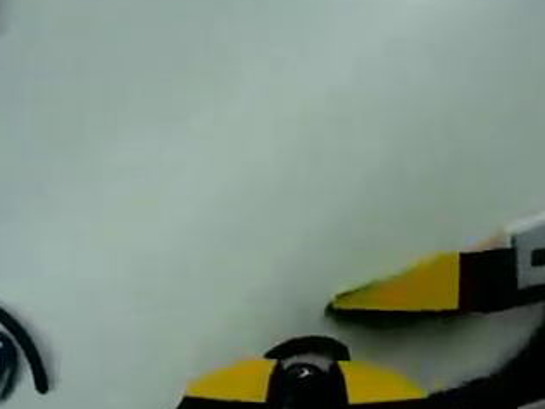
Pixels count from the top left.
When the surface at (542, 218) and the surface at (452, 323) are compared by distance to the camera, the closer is the surface at (542, 218).
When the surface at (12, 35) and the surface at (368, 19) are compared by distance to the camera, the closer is the surface at (12, 35).
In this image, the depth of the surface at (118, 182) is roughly 5.2 inches.
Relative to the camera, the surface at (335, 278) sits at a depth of 5.6 inches.
